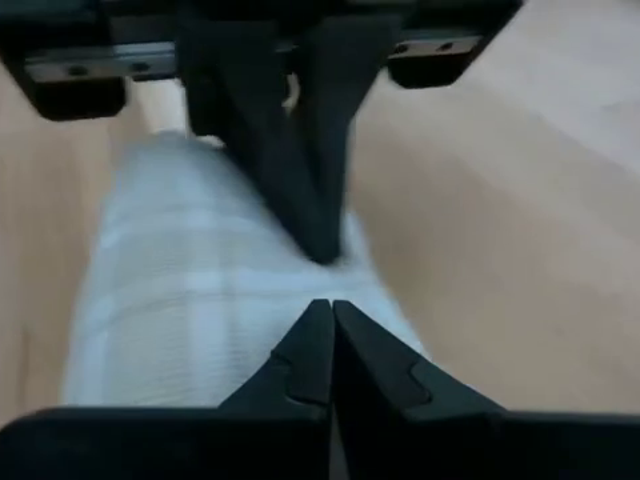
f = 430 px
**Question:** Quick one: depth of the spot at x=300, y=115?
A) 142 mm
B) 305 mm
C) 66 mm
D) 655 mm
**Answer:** A

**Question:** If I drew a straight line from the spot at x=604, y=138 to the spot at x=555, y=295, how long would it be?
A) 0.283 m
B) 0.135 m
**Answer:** B

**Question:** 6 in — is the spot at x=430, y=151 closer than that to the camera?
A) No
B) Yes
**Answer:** A

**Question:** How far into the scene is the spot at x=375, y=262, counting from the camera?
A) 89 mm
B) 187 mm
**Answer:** B

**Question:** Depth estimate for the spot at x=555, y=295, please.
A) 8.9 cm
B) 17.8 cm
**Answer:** B

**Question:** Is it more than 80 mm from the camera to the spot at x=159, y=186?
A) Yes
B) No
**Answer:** A

